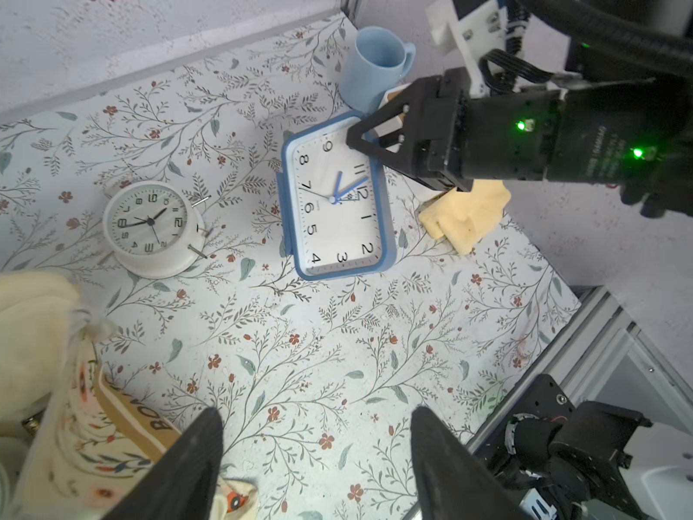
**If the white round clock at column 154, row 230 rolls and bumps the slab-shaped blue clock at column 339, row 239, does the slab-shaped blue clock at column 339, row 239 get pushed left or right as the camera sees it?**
Right.

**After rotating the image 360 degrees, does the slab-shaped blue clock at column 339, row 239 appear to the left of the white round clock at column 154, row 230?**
No.

